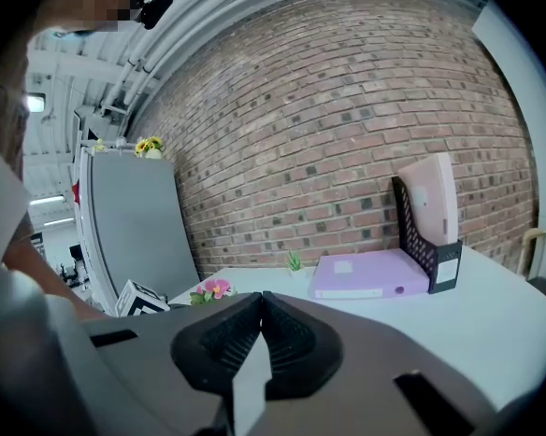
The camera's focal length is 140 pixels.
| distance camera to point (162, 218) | 68.5 cm. |
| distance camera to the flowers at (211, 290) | 25.7 cm. |
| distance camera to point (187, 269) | 77.4 cm. |
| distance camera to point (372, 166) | 46.9 cm. |
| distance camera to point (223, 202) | 74.7 cm. |
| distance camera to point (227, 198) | 73.3 cm. |
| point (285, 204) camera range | 62.1 cm. |
